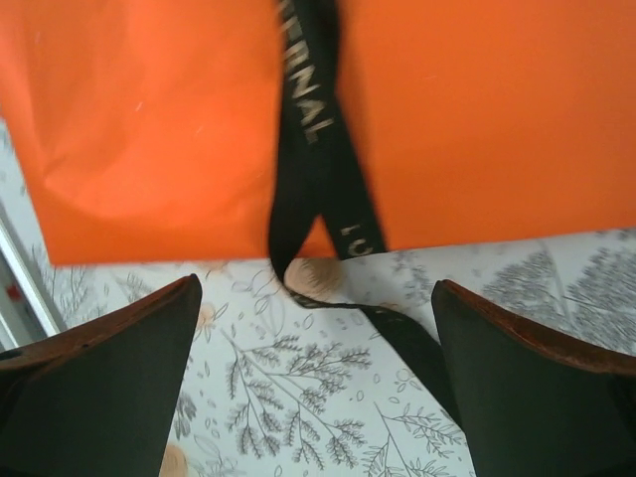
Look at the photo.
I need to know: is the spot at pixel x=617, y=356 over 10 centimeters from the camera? Nope
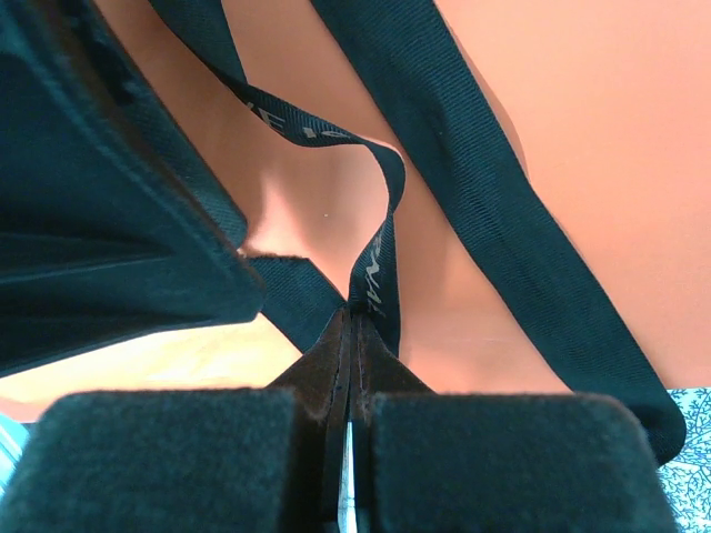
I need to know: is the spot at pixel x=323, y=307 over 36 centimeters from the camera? Nope
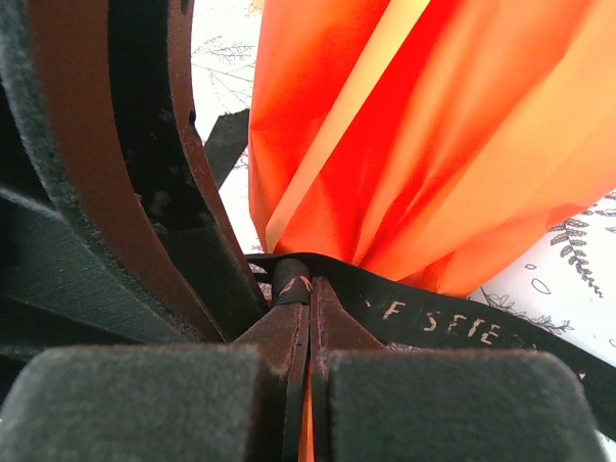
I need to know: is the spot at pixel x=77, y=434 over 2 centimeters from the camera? Yep
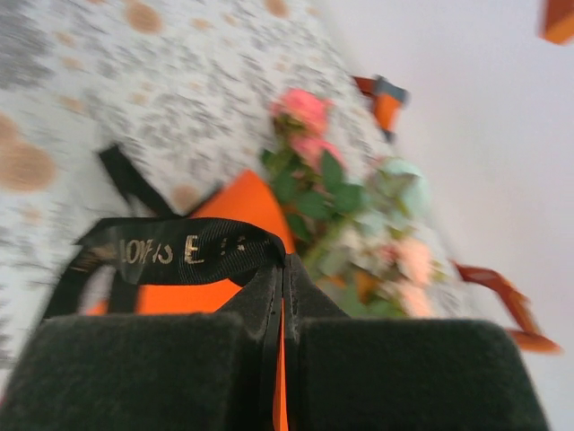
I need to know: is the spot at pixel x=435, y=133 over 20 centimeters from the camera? Yep
